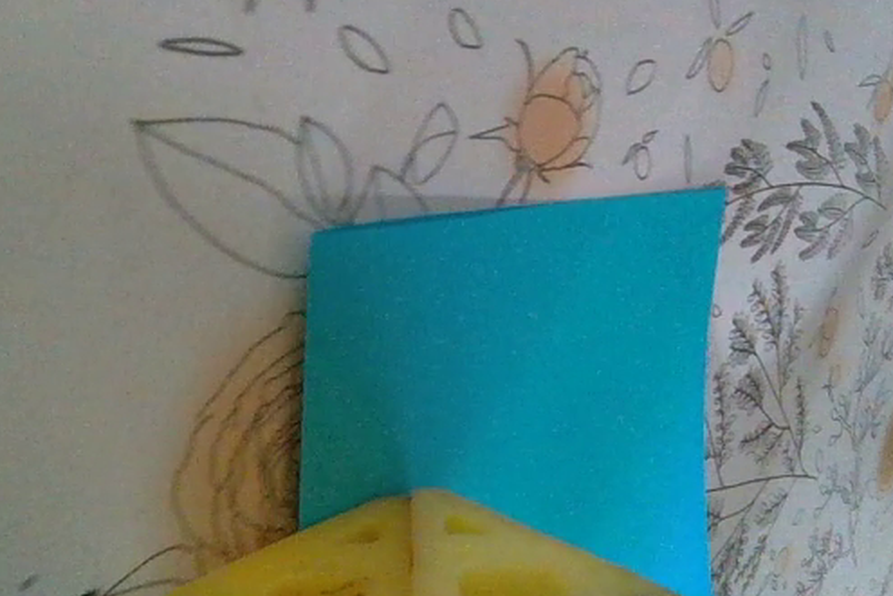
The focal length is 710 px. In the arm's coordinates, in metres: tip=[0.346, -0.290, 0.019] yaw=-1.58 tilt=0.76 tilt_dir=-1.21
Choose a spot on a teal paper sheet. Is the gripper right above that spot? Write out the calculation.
Teal paper sheet: pixel (507, 358)
Spot straight below the gripper: (403, 521)
Gap right in the picture ≈ 0.016 m
Gap up in the picture ≈ 0.020 m
Picture right, in the arm's axes = (cos(yaw), sin(yaw)) = (cos(-1.58), sin(-1.58)) = (-0.009, -1.000)
Picture up, in the arm's axes = (-sin(yaw), cos(yaw)) = (1.000, -0.009)
Move = gap right × picture right + gap up × picture up = 0.016 × (-0.009, -1.000) + 0.020 × (1.000, -0.009) = (0.020, -0.016) m
Goal = tip + move = (0.346, -0.290) + (0.020, -0.016) = (0.366, -0.306) m
Length of the move = √(0.020² + (-0.016)²) = 0.026 m
Lined up (within 0.02 m)? 0.026 ≥ 0.02, so no
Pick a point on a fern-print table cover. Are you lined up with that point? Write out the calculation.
Fern-print table cover: pixel (127, 62)
Spot straight below the gripper: (403, 521)
Gap right in the picture ≈ -0.033 m
Gap up in the picture ≈ 0.059 m
Picture right, in the arm's axes = (cos(yaw), sin(yaw)) = (cos(-1.58), sin(-1.58)) = (-0.009, -1.000)
Picture up, in the arm's axes = (-sin(yaw), cos(yaw)) = (1.000, -0.009)
Move = gap right × picture right + gap up × picture up = -0.033 × (-0.009, -1.000) + 0.059 × (1.000, -0.009) = (0.059, 0.032) m
Goal = tip + move = (0.346, -0.290) + (0.059, 0.032) = (0.405, -0.258) m
Length of the move = √(0.059² + 0.032²) = 0.067 m
Lined up (within 0.02 m)? 0.067 ≥ 0.02, so no
